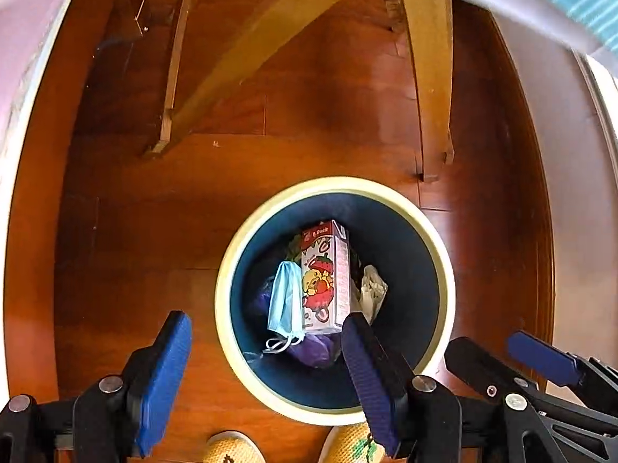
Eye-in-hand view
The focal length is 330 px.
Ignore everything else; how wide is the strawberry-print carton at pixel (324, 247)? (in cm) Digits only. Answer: 5.3
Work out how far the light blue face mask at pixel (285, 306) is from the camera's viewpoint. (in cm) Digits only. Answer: 36.1
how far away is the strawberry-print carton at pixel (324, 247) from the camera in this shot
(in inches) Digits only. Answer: 14.7
